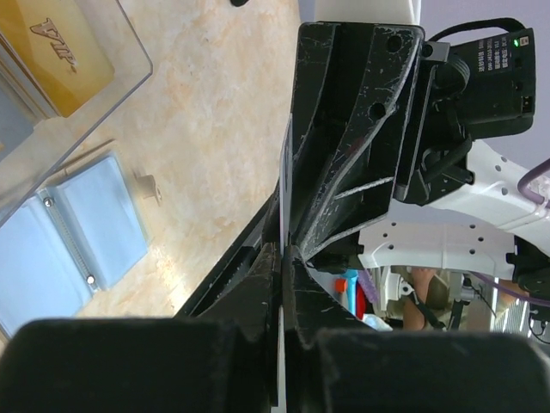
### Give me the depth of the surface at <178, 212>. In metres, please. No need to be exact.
0.40 metres

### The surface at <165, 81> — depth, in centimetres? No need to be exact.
37 centimetres

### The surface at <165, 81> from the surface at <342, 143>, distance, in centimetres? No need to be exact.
25 centimetres

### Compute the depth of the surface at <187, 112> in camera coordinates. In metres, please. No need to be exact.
0.40 metres

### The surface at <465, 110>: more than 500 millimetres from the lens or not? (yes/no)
No

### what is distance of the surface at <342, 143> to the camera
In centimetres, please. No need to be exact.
18 centimetres

